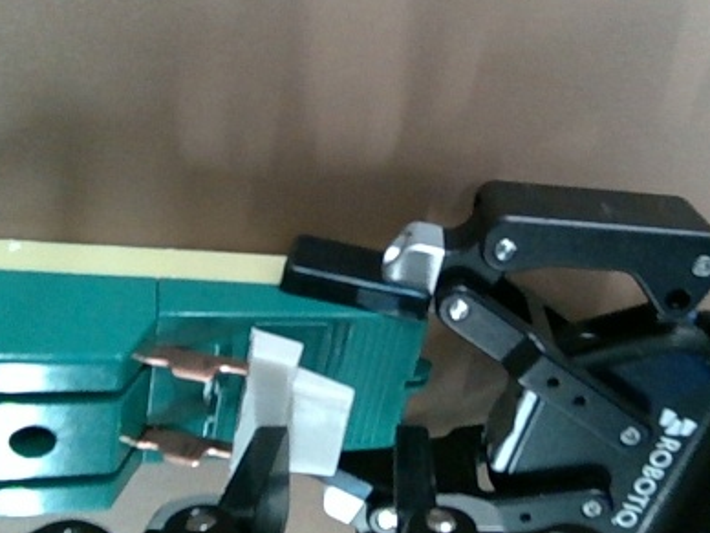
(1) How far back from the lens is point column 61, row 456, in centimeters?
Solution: 15.2
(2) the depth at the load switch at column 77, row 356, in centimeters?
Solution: 14.4
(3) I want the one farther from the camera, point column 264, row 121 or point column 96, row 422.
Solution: point column 264, row 121
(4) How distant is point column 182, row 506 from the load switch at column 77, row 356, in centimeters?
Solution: 3.8
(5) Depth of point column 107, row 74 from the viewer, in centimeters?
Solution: 16.3
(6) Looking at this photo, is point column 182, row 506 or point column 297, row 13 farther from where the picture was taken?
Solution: point column 297, row 13
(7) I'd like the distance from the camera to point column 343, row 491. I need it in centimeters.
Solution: 20.7
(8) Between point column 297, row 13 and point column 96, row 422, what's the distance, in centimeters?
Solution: 10.2
